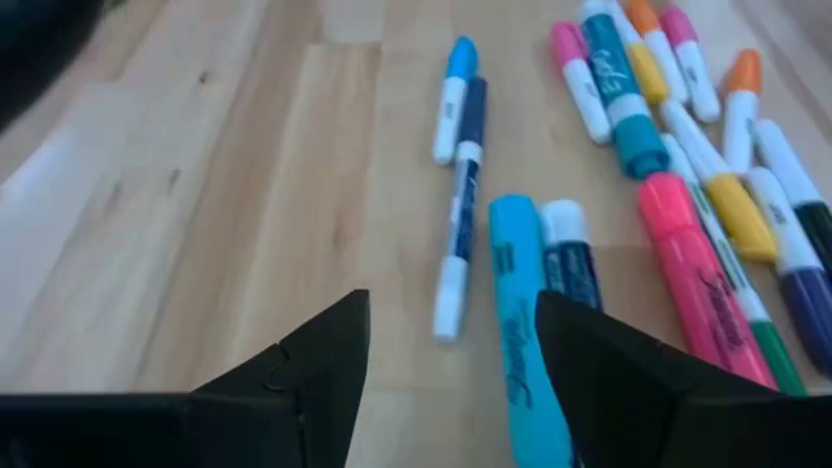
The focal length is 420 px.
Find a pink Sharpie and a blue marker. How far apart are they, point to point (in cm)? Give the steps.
Pink Sharpie: pixel (718, 332), depth ~ 13.2 cm
Blue marker: pixel (451, 287), depth ~ 15.3 cm
Offset in the image plane ~ 8.3 cm
Depth offset = 15.3 - 13.2 = 2.1 cm
Total distance = sqrt(offset in the image plane**2 + depth offset**2) = sqrt(8.3**2 + 2.1**2) = 8.6 cm
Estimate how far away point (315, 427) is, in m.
0.07
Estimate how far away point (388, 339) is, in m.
0.15
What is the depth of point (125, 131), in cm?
22.1
